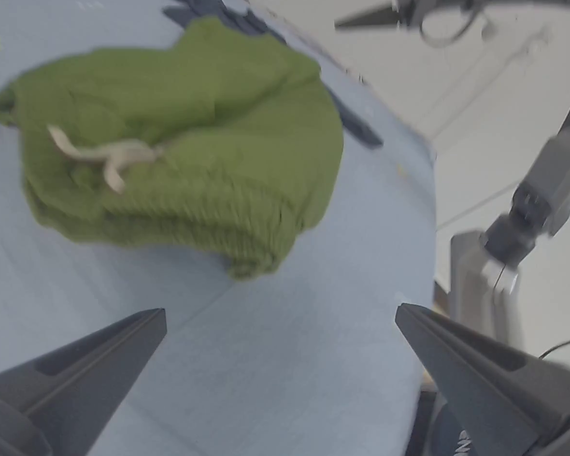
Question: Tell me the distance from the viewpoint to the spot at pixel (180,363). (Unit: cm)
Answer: 11.9

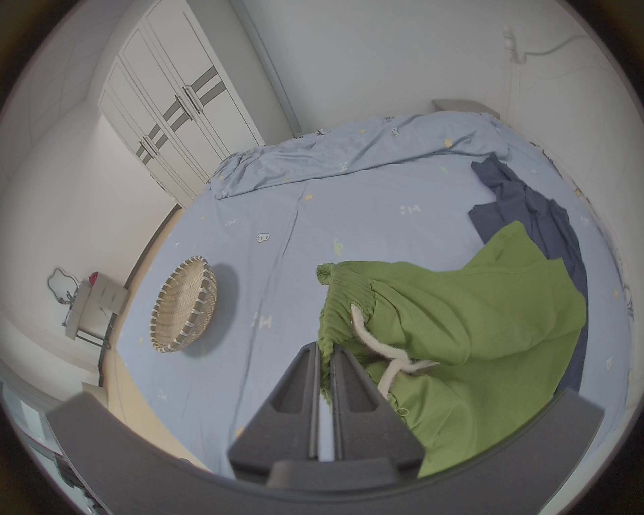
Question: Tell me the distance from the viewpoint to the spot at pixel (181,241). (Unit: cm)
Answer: 72.8

